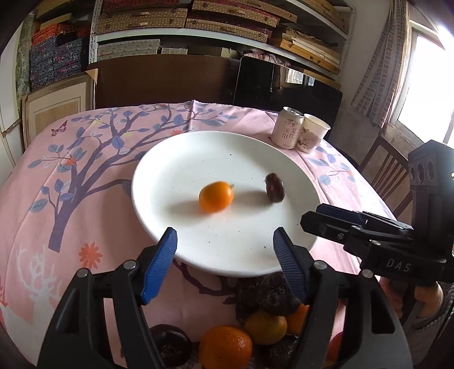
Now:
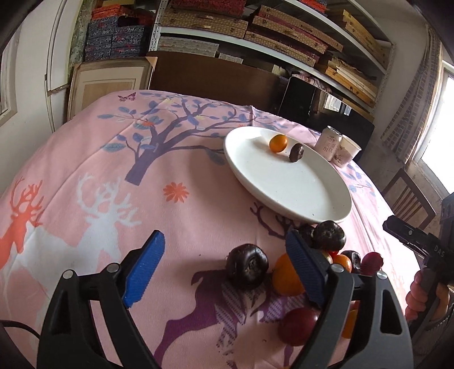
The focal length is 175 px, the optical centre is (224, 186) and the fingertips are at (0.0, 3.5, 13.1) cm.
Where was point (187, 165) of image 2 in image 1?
[101, 214]
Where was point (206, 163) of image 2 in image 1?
[122, 205]
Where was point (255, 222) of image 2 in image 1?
[180, 281]
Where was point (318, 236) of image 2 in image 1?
[258, 302]
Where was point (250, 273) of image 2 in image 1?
[168, 356]
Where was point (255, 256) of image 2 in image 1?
[168, 341]
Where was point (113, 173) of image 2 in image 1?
[39, 240]
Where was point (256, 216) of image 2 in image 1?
[181, 271]
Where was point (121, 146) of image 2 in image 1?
[44, 203]
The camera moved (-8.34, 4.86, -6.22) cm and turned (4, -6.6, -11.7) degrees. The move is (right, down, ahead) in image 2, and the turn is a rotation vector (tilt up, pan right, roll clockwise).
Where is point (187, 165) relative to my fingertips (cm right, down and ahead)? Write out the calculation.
Match in image 1: (101, 214)
Lens distortion: too large to triangulate
Depth by eye ≈ 25.4 cm
Right of the camera = (x − centre x) × depth / focal length = (187 − 224) × 25.4 / 175 = -5.4 cm
Down from the camera = (y − centre y) × depth / focal length = (165 − 186) × 25.4 / 175 = -3.0 cm
Offset = (right, down, depth) − fingertips = (-5.4, -3.0, 25.4) − (0.0, 3.5, 13.1) = (-5.4, -6.5, 12.3) cm
Between the fingers? no
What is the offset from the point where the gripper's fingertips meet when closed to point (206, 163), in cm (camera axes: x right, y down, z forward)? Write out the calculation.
Match in image 1: (122, 205)
Lens distortion: too large to triangulate
Depth by eye ≈ 26.9 cm
Right of the camera = (x − centre x) × depth / focal length = (206 − 224) × 26.9 / 175 = -2.8 cm
Down from the camera = (y − centre y) × depth / focal length = (163 − 186) × 26.9 / 175 = -3.5 cm
Offset = (right, down, depth) − fingertips = (-2.8, -3.5, 26.9) − (0.0, 3.5, 13.1) = (-2.8, -7.0, 13.8) cm
Between the fingers? no
